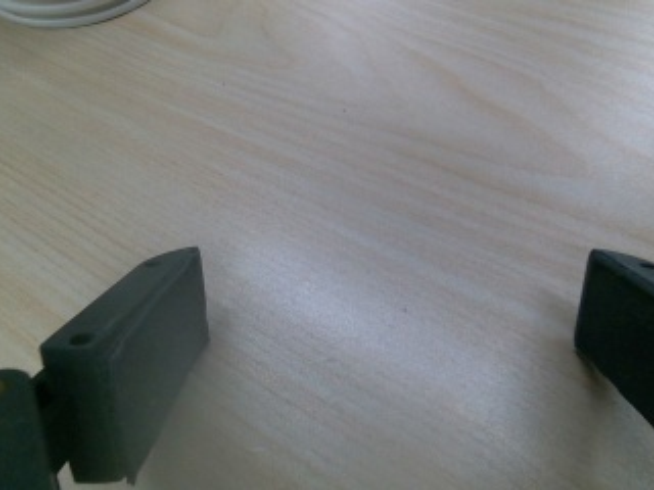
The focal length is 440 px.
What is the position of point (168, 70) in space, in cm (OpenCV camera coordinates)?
(-5.1, -5.6, 14.5)

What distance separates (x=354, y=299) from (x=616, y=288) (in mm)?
54

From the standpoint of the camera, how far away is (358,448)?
0.293 ft

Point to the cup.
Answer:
[62,11]

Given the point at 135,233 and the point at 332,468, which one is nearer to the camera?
the point at 332,468

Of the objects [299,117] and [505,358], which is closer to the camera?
[505,358]

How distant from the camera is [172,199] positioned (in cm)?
12.1

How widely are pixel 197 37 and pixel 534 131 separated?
113 millimetres

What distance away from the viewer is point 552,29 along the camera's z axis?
14.6cm

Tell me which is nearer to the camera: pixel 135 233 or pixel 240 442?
pixel 240 442

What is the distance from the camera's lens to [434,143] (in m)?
0.125

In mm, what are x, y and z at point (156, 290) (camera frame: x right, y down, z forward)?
(-27, 7, 71)

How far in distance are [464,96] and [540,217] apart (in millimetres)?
45

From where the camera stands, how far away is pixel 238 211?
118 mm

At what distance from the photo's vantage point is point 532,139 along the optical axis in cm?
12.4

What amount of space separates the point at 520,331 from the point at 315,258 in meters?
0.051

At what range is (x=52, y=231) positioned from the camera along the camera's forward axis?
0.118 m

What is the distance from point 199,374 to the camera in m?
0.098
